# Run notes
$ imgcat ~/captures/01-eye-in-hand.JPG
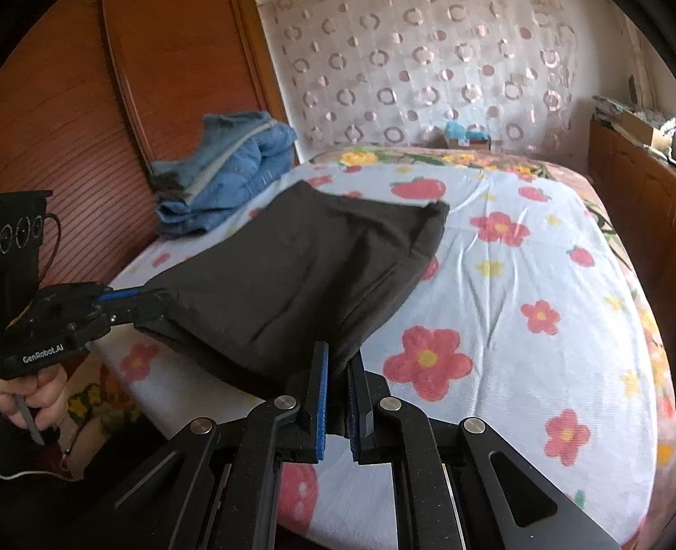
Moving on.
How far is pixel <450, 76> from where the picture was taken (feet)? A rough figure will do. It's roughly 5 ft from the lens.
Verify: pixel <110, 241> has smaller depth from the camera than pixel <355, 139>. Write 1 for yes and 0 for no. 1
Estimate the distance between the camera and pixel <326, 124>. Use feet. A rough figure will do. Roughly 7 ft from the viewpoint.
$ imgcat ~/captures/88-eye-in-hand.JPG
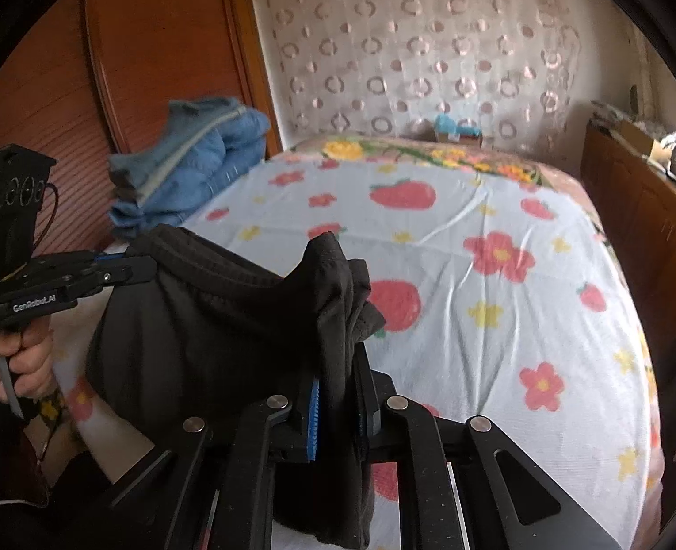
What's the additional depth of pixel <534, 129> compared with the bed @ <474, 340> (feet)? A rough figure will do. Estimated 4 ft.
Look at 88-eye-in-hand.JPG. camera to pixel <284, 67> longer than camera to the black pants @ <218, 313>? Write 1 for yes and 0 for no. 1
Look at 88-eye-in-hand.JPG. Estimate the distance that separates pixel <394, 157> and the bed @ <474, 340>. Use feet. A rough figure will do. roughly 4 ft
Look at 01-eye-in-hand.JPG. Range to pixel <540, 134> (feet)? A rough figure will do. Roughly 4 ft from the viewpoint.
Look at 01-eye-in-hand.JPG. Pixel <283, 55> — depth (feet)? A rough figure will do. Estimated at 5 ft.
